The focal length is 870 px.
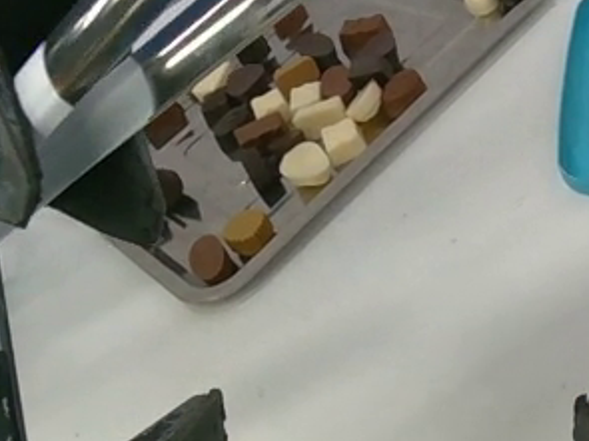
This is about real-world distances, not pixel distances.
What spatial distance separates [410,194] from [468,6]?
176 millimetres

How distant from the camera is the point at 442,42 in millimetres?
624

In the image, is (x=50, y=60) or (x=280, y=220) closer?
(x=50, y=60)

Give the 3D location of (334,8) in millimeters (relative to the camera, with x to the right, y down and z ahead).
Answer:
(36, -170, 725)

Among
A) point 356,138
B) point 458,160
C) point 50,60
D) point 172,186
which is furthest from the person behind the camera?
point 172,186

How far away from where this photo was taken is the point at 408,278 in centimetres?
48.5

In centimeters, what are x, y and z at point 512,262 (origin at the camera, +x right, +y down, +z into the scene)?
(11.8, 2.3, 45.7)

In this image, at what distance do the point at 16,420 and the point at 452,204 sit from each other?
30.2 centimetres

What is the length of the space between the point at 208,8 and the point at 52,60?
0.137 feet

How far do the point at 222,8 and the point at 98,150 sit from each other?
0.184 ft

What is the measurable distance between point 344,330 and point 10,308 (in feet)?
0.92

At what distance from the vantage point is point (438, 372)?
429 mm

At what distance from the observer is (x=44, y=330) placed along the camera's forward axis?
0.61 metres

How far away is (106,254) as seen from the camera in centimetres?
63.6

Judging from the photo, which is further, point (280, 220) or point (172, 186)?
point (172, 186)

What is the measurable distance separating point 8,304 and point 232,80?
231 mm

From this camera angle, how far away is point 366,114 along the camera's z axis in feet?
1.91

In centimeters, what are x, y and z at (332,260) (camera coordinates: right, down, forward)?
(2.5, 2.5, 52.2)

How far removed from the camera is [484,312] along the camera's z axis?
44.3 centimetres

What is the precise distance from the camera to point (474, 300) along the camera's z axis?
17.75 inches

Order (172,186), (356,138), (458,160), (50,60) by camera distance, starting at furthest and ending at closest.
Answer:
(172,186) → (356,138) → (458,160) → (50,60)

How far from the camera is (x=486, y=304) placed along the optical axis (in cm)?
44.5
